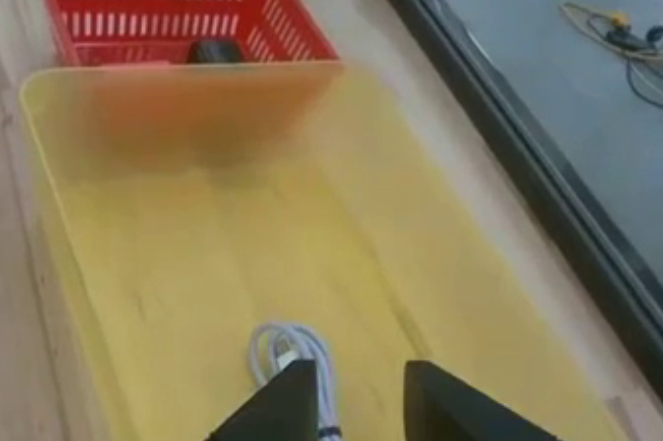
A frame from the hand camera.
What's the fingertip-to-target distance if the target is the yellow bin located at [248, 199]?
roughly 0.266 m
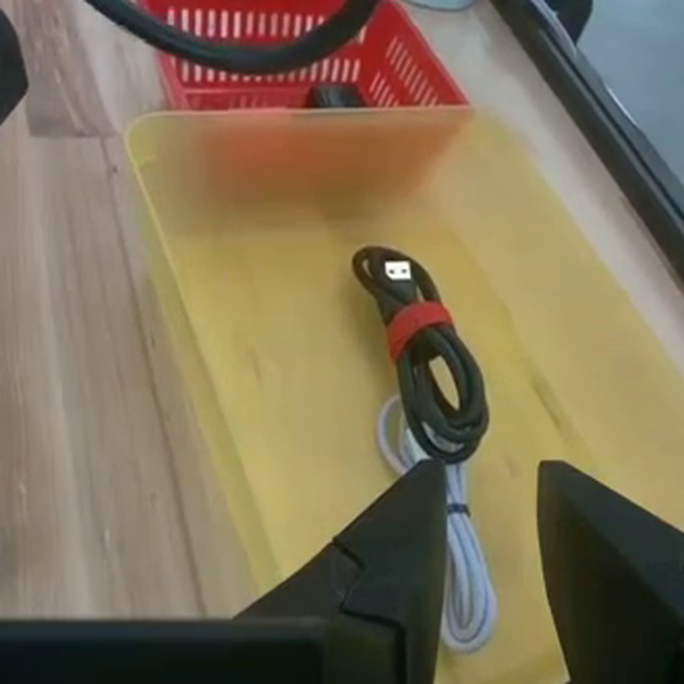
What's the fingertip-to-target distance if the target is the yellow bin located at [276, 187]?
roughly 0.263 m
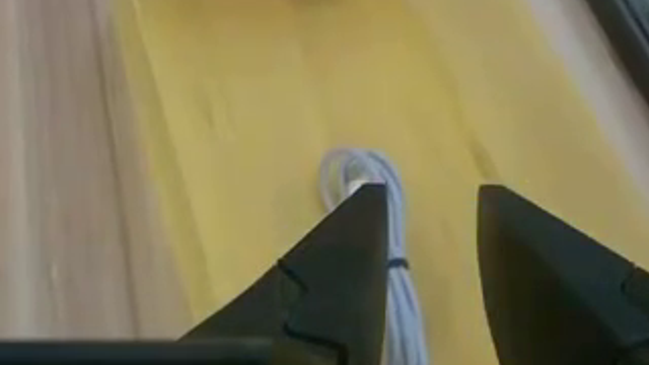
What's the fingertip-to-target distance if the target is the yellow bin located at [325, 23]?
roughly 0.263 m
